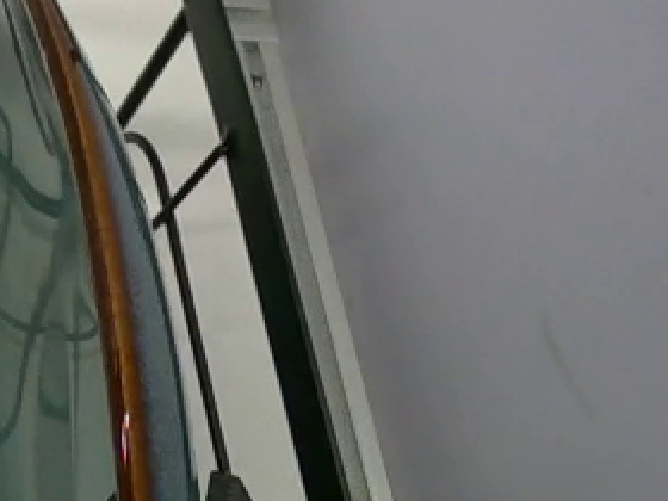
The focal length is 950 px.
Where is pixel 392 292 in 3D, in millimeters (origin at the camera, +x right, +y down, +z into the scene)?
(23, 18, 398)

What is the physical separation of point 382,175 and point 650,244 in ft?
0.43

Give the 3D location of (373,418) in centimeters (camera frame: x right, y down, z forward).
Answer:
(1.7, 7.4, 41.1)

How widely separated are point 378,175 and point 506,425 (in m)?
0.12

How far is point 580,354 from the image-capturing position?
321 mm

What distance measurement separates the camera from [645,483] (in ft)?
0.99

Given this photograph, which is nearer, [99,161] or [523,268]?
[99,161]

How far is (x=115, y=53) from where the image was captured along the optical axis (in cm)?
41.6

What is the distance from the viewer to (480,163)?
1.164 feet

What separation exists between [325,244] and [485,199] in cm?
10.0

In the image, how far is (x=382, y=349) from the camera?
406 mm

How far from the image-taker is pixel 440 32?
0.37m

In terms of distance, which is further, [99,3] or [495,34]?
[99,3]

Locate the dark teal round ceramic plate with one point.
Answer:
(10, 349)

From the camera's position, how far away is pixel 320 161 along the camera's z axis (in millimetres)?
436

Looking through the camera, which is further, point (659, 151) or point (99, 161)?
point (659, 151)

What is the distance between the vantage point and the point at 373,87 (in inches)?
15.89

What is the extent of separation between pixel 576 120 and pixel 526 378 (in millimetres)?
89
